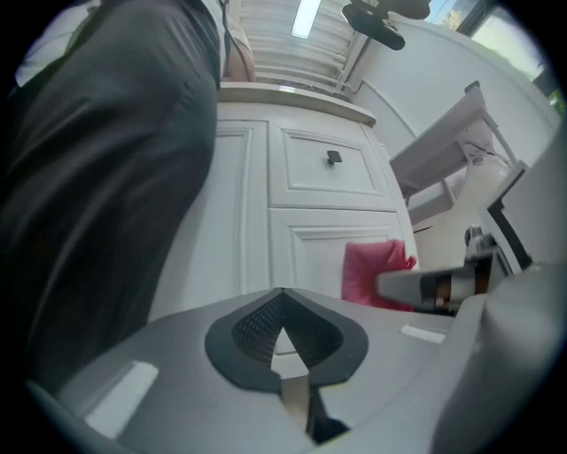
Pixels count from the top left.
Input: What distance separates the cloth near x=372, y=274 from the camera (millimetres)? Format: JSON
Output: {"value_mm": 131}
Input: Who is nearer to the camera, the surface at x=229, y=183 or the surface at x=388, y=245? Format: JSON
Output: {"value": "surface at x=388, y=245"}
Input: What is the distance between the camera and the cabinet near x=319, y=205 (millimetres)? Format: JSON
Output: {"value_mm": 228}
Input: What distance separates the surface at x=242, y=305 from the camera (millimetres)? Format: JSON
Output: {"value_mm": 75}
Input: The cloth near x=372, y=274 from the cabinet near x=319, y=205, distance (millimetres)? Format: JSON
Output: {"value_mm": 138}
